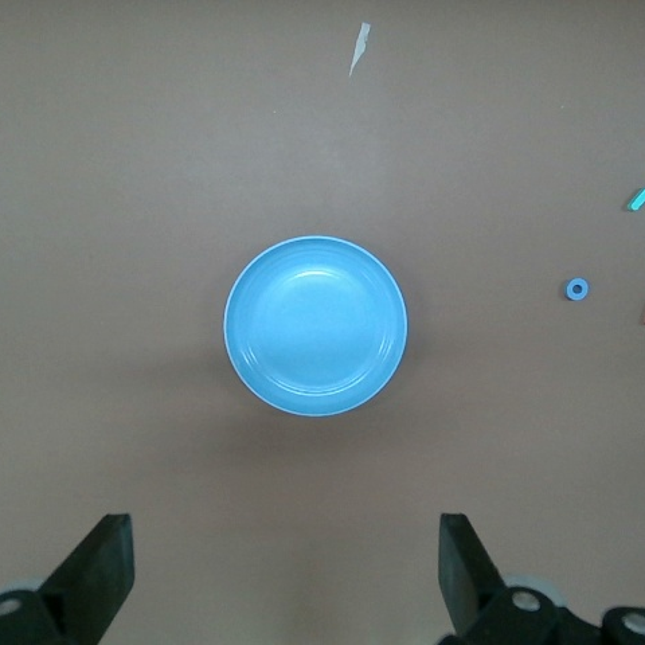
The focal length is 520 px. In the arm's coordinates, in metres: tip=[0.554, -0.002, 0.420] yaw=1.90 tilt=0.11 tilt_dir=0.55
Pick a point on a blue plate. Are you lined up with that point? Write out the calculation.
Blue plate: pixel (313, 321)
Where the gripper would land: (301, 312)
Offset right in the picture ≈ 0.013 m
Offset up in the picture ≈ -0.011 m
Picture right, in the arm's axes = (cos(yaw), sin(yaw)) = (cos(1.90), sin(1.90)) = (-0.323, 0.946)
Picture up, in the arm's axes = (-sin(yaw), cos(yaw)) = (-0.946, -0.323)
Move = offset right × picture right + offset up × picture up = 0.013 × (-0.323, 0.946) + (-0.011) × (-0.946, -0.323) = (0.006, 0.016) m
Goal = tip + move = (0.554, -0.002) + (0.006, 0.016) = (0.560, 0.014) m
Length of the move = √(0.006² + 0.016²) = 0.017 m
Lined up (within 0.02 m)? 0.017 < 0.02, so yes
